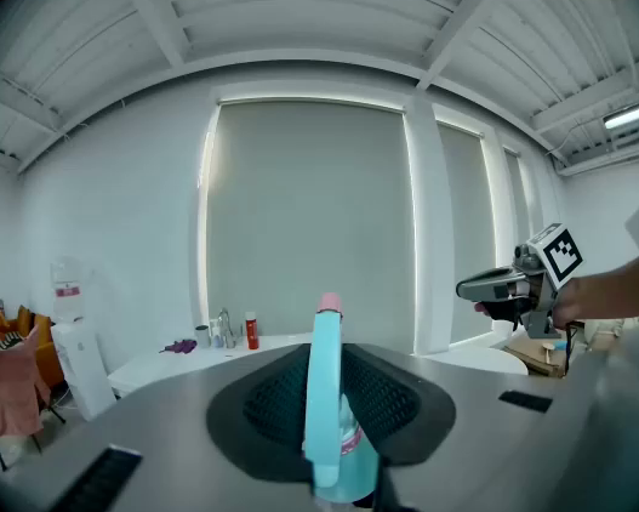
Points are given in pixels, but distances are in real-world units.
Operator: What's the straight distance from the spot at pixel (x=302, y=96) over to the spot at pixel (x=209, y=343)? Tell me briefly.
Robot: Around 75.1 in, point to point.
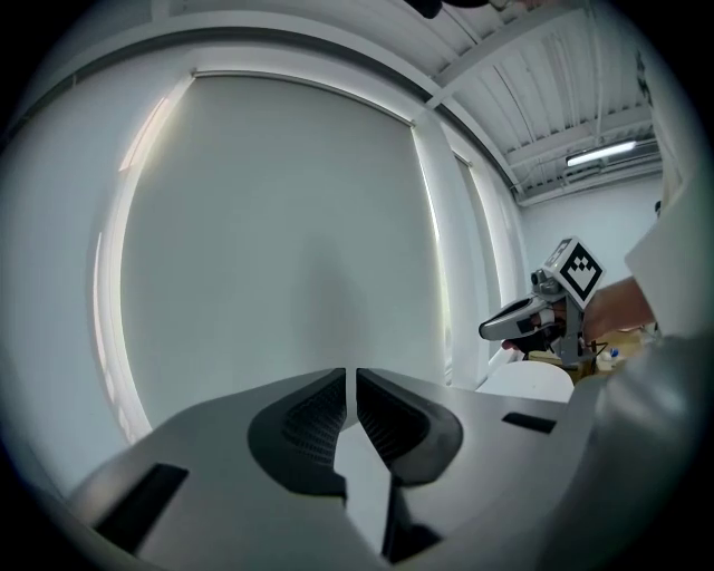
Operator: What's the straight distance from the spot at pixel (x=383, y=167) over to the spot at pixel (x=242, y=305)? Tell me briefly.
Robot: Around 38.8 in, point to point.
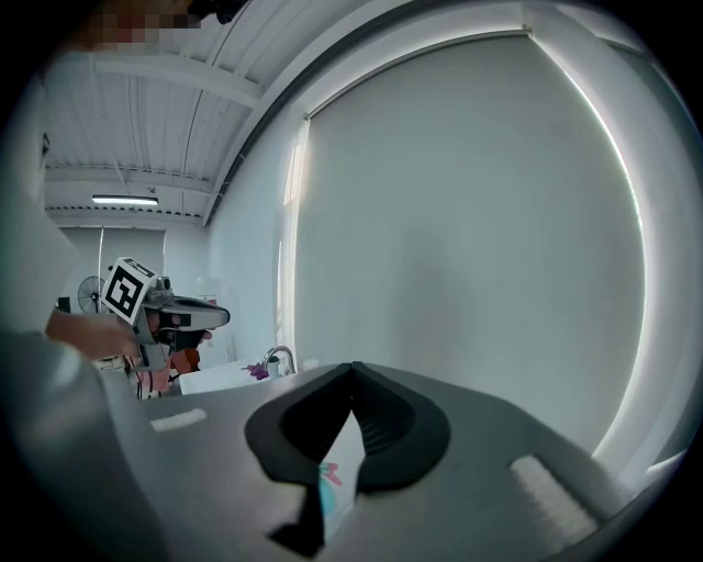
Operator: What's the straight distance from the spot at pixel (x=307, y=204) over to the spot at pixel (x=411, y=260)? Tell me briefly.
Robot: Around 28.4 in, point to point.
